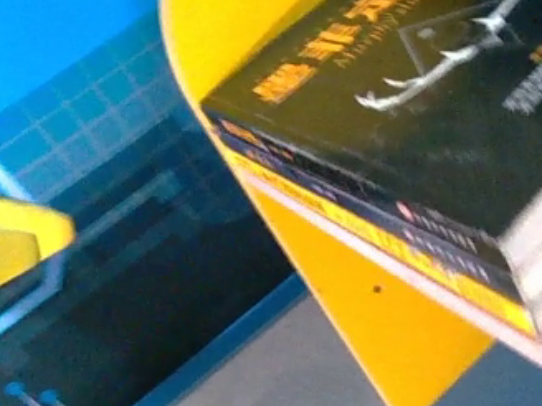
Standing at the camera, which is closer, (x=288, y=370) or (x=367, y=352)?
(x=367, y=352)

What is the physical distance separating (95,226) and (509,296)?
2.248ft

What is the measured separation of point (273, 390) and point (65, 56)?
0.448 metres

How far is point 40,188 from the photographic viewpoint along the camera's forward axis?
760 mm

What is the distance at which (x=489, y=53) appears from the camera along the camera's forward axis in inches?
8.66

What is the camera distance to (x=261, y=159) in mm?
303

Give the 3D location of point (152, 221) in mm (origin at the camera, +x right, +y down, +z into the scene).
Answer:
(-145, 24, 828)

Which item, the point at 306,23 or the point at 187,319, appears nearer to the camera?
the point at 306,23

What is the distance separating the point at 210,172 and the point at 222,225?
7.6 centimetres

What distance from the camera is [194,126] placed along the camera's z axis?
812mm

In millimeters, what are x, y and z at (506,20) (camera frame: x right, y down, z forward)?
(86, -67, 229)

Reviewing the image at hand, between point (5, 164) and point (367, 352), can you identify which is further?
point (5, 164)

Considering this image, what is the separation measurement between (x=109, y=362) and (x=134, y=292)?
0.331 feet

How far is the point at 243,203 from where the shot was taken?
2.869 ft

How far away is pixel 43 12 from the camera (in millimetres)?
702

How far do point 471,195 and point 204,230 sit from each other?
70.2cm

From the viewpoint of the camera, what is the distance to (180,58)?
322 millimetres

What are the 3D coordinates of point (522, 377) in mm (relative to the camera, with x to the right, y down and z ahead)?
(189, 131, 464)

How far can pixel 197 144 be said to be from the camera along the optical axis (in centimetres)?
82.1

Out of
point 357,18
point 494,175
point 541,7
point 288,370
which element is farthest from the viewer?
point 288,370

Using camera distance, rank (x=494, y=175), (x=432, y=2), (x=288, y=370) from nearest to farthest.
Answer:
(x=494, y=175) → (x=432, y=2) → (x=288, y=370)

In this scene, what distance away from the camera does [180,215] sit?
842 millimetres
